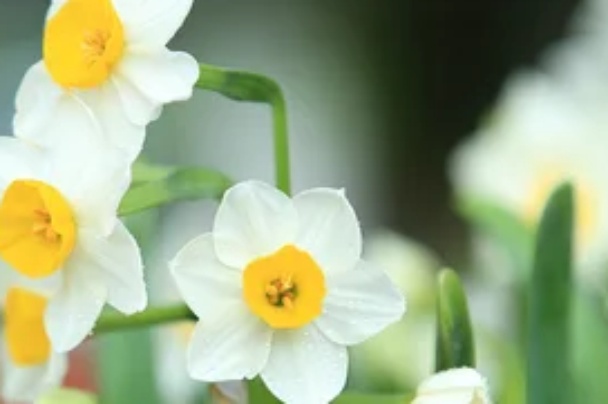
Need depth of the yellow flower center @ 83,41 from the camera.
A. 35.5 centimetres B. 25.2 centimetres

A

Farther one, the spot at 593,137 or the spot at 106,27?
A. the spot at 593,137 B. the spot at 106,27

A

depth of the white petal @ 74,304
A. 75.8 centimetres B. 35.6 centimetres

B

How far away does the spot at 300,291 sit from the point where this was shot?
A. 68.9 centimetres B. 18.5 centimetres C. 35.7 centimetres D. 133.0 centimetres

C

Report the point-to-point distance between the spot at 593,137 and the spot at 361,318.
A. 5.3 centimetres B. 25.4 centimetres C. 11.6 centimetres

B

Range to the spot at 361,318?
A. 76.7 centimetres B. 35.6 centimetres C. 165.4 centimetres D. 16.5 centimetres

B

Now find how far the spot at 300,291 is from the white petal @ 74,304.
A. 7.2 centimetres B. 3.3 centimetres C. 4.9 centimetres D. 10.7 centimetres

B

